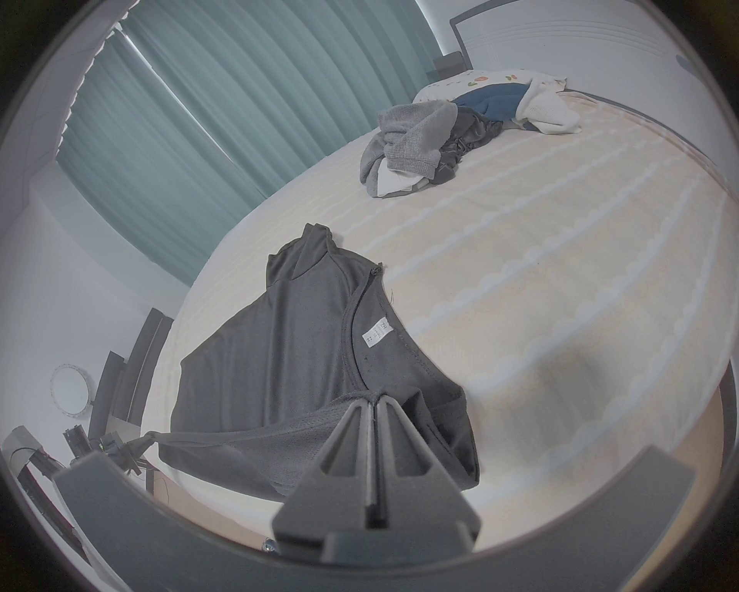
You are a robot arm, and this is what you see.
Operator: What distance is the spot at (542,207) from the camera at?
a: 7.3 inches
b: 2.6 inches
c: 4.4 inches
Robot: a
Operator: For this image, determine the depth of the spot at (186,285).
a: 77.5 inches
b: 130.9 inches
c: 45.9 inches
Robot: a
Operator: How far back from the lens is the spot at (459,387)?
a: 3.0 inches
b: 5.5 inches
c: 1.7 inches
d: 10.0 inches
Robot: b
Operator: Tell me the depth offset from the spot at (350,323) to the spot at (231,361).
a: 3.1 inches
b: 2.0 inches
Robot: a
